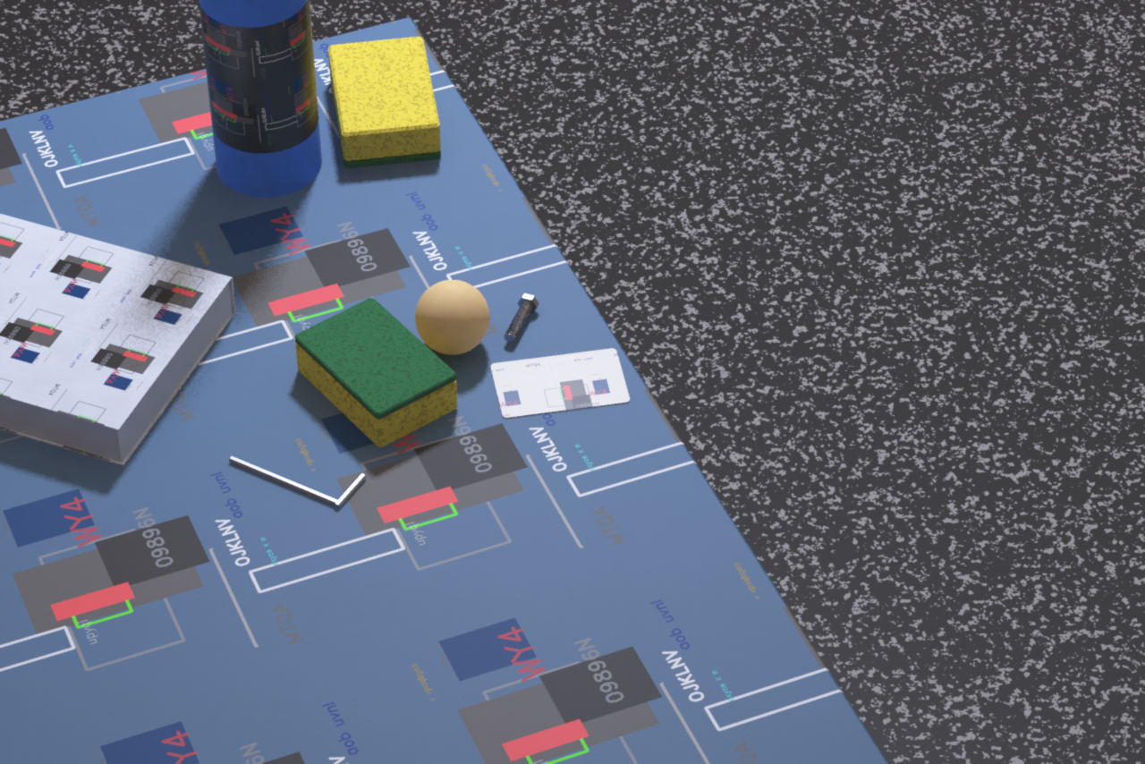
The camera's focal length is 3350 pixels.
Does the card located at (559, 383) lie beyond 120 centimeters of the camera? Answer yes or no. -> Yes
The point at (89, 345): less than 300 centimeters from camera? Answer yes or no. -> Yes
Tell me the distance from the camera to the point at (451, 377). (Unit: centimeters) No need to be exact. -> 220
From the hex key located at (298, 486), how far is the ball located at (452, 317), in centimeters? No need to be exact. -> 16
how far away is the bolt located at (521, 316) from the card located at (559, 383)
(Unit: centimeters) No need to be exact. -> 6
